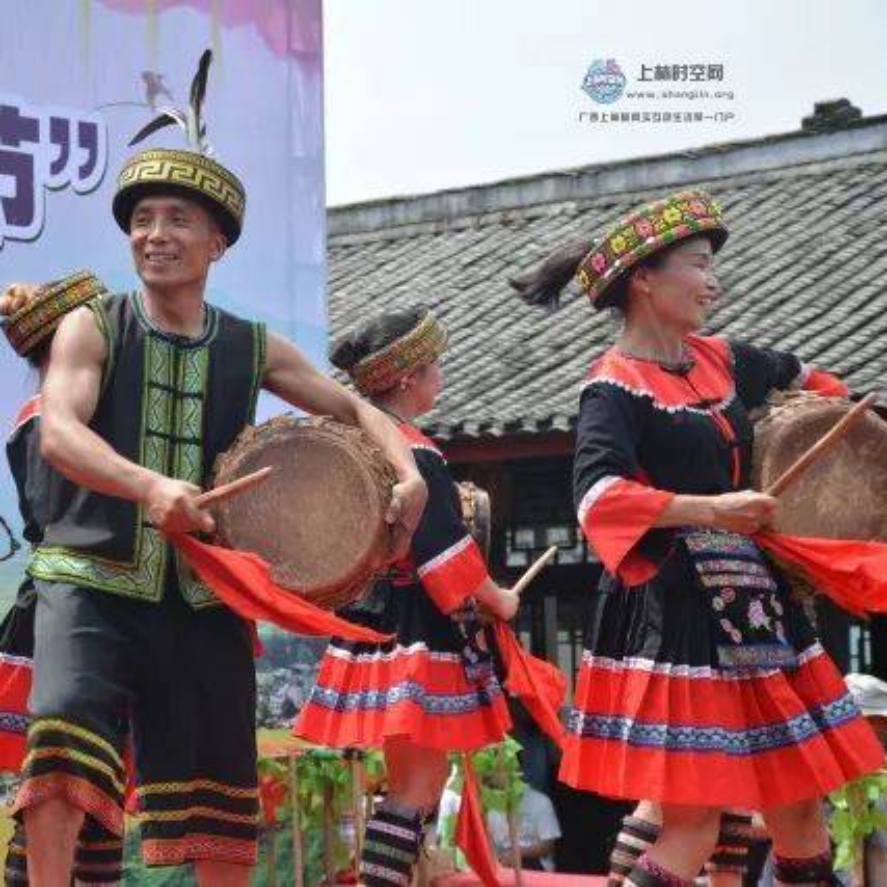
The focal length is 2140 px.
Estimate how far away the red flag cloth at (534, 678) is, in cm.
666.0
